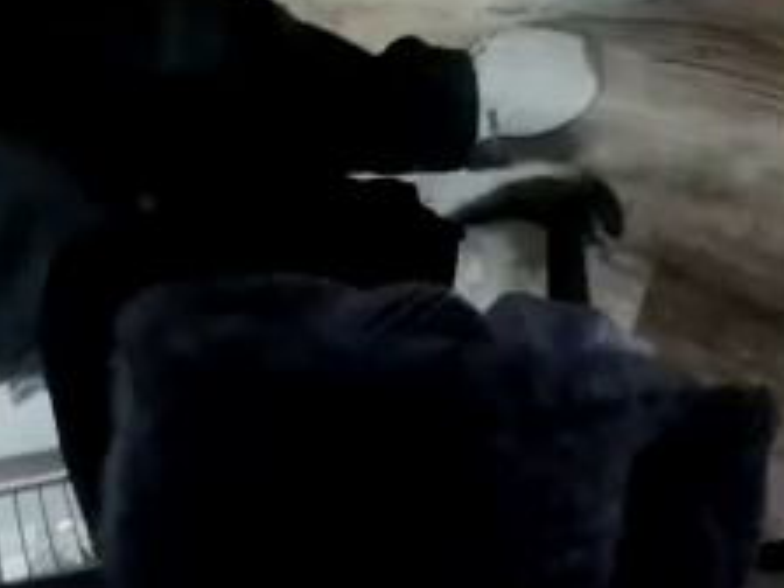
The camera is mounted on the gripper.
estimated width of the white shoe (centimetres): 13.3
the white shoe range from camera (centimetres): 54.0
